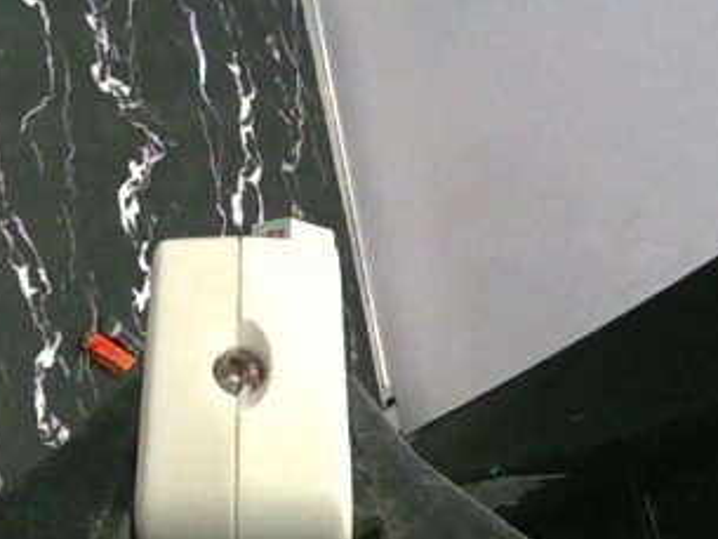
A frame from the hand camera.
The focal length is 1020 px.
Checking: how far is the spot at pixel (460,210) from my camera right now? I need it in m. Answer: 0.820
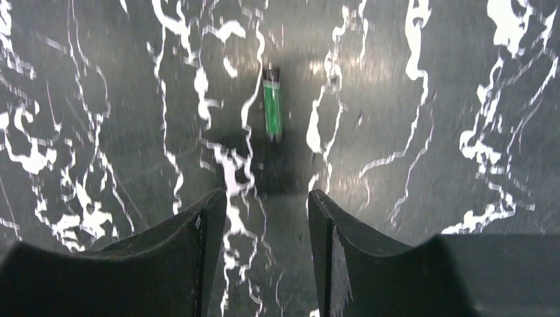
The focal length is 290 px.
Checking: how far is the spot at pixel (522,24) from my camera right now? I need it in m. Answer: 0.164
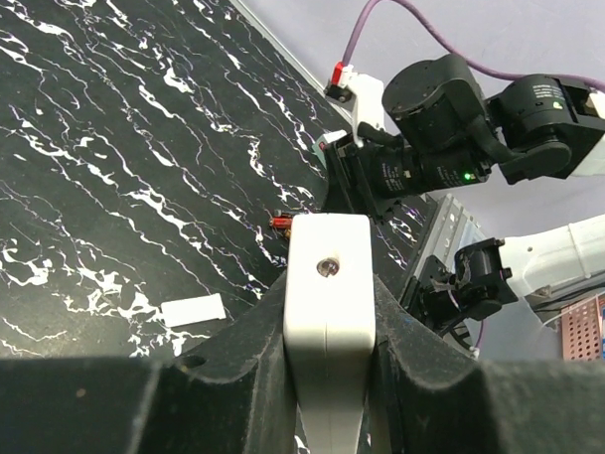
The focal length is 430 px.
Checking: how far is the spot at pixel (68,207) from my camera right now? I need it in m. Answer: 0.413
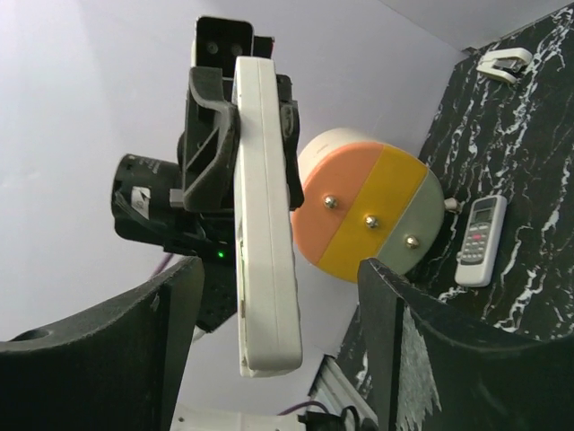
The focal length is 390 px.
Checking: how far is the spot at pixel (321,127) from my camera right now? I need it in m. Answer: 0.806
